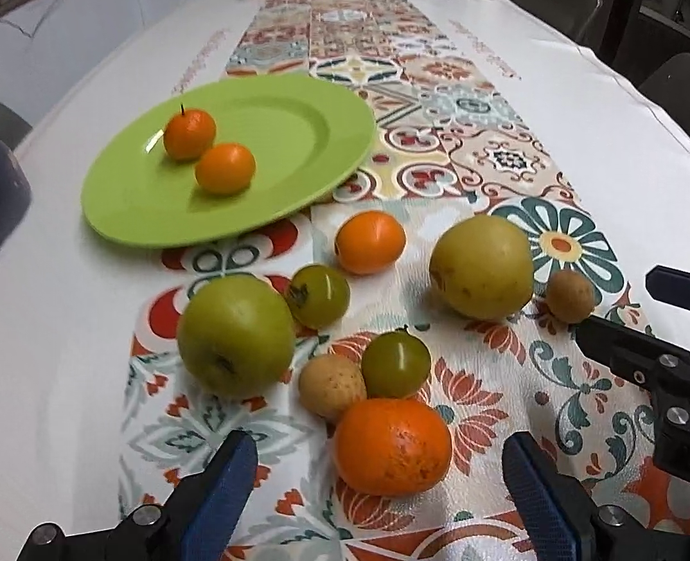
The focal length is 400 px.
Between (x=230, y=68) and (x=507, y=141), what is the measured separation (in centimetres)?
32.2

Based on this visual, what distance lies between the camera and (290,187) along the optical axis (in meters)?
0.230

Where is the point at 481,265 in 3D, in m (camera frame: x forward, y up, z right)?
(0.158, 0.007, 0.057)

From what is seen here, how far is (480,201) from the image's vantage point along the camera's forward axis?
0.243 meters

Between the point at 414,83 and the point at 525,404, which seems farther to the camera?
the point at 414,83

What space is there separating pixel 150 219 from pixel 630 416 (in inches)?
11.38

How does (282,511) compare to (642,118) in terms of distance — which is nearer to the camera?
(282,511)

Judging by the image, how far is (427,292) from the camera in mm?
198

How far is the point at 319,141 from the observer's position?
273mm

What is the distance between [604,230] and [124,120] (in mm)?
452

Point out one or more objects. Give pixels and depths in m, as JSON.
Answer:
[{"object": "yellow pear", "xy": [482, 268], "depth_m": 0.158}, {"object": "green plate", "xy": [283, 199], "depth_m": 0.217}, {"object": "green apple", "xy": [234, 335], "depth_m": 0.137}]

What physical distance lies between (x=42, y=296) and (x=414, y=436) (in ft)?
0.818

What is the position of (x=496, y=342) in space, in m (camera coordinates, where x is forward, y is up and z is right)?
(0.179, -0.029, 0.073)

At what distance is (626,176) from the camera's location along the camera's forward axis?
277 mm

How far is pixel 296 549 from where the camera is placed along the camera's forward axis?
0.125 m

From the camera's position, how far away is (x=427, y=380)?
16.9cm

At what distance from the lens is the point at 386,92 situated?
0.344 meters

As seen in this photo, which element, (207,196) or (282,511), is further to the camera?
(207,196)
